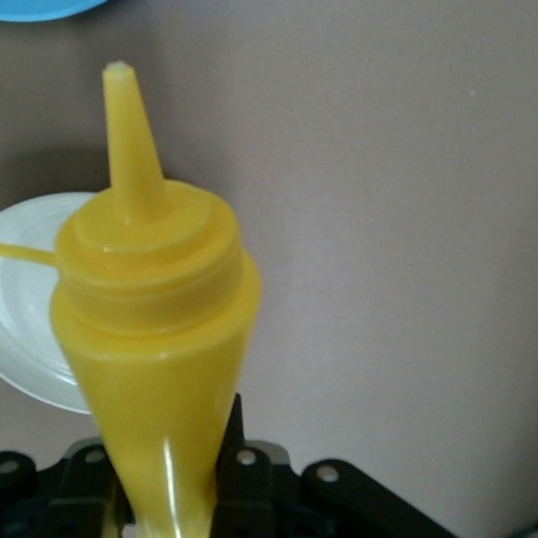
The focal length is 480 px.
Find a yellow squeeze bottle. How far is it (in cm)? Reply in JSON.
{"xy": [153, 305], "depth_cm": 7.9}
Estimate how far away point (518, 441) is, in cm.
43.8
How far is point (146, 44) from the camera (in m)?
0.268
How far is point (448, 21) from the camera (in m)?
0.258
